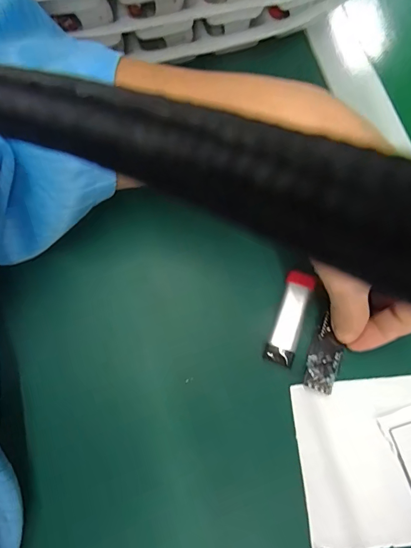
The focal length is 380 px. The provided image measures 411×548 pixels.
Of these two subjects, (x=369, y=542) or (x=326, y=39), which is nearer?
(x=369, y=542)

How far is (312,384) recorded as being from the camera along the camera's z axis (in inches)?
8.25

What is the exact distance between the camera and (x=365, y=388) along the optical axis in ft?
0.70

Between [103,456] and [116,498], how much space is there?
0.092ft

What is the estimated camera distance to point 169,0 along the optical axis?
0.813 feet

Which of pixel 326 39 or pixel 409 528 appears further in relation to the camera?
pixel 326 39

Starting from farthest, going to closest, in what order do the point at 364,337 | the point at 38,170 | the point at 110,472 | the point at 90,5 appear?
the point at 110,472
the point at 90,5
the point at 364,337
the point at 38,170

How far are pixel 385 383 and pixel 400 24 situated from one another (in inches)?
17.71

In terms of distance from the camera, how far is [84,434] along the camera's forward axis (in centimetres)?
26.0

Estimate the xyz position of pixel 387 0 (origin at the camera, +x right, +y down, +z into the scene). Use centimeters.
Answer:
(20.5, -30.6, 42.6)

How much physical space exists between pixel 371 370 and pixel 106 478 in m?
0.19

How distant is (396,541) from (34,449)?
8.54 inches

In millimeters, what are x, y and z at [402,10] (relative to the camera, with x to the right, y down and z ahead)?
(227, -304, 438)

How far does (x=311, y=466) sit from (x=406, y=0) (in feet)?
1.64

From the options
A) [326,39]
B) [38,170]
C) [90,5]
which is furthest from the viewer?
[326,39]

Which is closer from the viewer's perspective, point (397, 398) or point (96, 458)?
point (397, 398)

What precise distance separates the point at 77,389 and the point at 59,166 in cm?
15.4

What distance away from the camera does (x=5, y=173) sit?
179 millimetres

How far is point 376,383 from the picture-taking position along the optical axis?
214 millimetres

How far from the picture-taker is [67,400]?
0.26 m

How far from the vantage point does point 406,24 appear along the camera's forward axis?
45.2 centimetres

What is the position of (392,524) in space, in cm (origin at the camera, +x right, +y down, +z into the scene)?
(9.5, 12.7, 19.2)

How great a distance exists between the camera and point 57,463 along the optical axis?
25.2 cm
